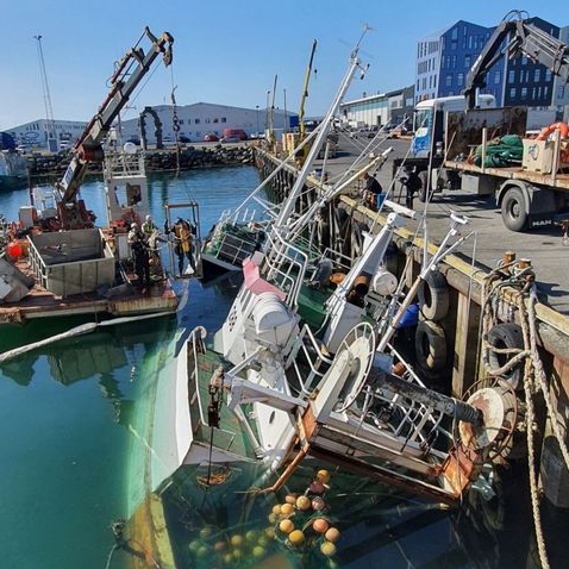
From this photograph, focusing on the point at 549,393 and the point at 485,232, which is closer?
the point at 549,393

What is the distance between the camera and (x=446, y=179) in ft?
58.2

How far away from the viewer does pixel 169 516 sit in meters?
7.94

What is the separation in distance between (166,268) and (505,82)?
184 ft

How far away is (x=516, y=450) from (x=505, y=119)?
1176cm

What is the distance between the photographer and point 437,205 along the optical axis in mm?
17520

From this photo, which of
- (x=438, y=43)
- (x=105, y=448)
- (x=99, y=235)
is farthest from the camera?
(x=438, y=43)

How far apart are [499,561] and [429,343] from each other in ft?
15.7

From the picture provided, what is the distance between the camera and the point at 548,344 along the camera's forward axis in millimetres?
7447

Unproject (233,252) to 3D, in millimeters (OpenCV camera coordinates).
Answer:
(-1829, -1113, 18896)

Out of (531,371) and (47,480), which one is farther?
(47,480)

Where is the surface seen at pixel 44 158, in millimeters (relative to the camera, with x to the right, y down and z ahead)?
(-31142, -16237, 67786)

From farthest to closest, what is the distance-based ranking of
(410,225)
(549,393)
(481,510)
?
(410,225), (481,510), (549,393)

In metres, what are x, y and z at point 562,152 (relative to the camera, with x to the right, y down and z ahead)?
(5.99, -2.83, 11.84)

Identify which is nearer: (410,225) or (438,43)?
(410,225)

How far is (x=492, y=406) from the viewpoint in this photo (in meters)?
7.79

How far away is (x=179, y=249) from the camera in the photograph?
1881cm

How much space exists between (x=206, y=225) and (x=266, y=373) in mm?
25276

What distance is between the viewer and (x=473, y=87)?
63.0ft

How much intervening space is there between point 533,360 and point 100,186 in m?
57.4

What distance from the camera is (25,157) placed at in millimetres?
66812

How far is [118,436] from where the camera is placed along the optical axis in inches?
407

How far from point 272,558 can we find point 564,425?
4381mm
